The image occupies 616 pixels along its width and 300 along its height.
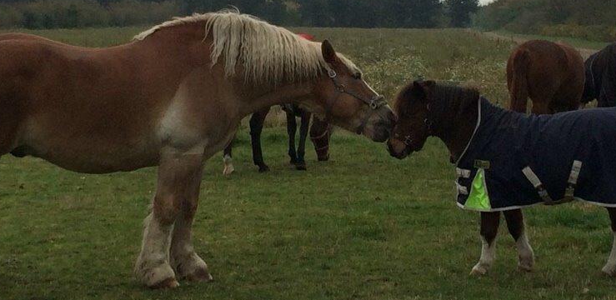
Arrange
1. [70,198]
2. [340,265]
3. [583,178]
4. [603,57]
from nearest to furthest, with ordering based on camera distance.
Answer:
[583,178], [340,265], [70,198], [603,57]

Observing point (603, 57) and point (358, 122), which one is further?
point (603, 57)

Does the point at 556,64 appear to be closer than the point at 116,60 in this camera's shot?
No

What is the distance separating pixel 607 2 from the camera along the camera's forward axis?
179ft

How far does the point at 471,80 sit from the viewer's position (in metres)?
22.6

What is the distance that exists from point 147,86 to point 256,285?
169 centimetres

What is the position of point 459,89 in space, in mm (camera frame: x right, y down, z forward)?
(1149, -458, 6582)

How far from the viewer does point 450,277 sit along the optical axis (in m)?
6.57

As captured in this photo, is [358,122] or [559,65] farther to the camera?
[559,65]

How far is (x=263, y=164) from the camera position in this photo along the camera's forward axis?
1261cm

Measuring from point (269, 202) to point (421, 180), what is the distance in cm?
254

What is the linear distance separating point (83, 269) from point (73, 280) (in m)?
0.39

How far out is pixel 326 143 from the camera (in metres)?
13.4

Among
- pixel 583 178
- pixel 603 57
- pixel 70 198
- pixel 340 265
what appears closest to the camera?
pixel 583 178

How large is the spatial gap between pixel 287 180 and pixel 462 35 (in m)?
48.4

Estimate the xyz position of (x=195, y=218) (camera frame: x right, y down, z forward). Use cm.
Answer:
(-121, 74, 936)

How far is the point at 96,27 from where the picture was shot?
6190cm

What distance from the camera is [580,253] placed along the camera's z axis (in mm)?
7368

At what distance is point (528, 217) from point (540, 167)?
3.01 metres

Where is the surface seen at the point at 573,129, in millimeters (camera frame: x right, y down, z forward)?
(1853, -143, 6066)

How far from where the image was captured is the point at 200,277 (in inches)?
262

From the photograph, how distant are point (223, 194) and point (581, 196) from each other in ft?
18.5

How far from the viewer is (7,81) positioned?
5.75 metres
